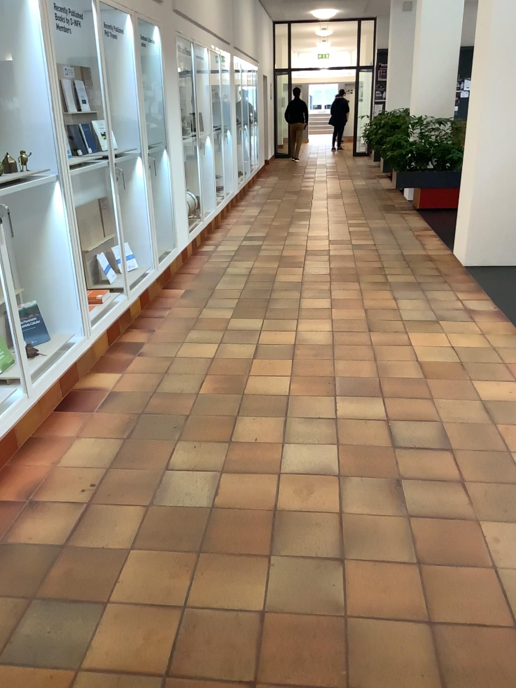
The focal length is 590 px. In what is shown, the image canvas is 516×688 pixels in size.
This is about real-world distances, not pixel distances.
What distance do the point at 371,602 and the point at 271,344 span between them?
2.21m

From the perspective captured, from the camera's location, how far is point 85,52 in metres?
4.33

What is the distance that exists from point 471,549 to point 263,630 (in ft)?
2.64

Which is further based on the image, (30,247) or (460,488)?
(30,247)

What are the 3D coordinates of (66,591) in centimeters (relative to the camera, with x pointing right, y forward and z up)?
(-63, 195, -81)

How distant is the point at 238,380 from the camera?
3.42 m

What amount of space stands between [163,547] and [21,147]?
7.60ft

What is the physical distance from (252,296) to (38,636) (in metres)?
3.34

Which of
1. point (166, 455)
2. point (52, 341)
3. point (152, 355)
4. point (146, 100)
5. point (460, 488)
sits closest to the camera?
point (460, 488)

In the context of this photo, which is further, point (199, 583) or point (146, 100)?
point (146, 100)

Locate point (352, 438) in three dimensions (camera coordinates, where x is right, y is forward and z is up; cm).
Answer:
(44, 280, -45)

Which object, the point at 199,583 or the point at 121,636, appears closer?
the point at 121,636

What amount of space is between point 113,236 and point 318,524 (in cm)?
339

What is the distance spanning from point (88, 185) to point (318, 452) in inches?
116

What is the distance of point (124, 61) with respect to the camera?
4.46 metres

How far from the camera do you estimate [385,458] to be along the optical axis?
8.64 ft

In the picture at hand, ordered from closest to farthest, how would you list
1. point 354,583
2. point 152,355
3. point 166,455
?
point 354,583 < point 166,455 < point 152,355

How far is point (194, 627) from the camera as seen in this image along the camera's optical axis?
1.80 metres

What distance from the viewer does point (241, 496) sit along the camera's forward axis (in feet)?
7.88

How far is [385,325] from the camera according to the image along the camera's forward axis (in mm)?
4181

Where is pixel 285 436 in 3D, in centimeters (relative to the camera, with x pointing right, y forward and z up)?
(13, 284, -44)

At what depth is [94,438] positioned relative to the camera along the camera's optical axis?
2.85 meters

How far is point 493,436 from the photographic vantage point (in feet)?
9.15
